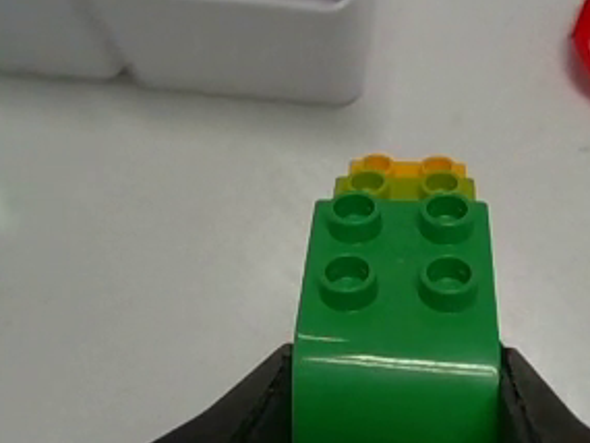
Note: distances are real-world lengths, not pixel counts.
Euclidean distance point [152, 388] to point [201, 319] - 3.0 cm
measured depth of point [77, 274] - 31.9 cm
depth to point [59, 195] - 33.0 cm
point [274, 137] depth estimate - 32.9 cm
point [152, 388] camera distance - 30.1 cm
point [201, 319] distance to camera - 30.8 cm
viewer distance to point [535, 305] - 29.5 cm
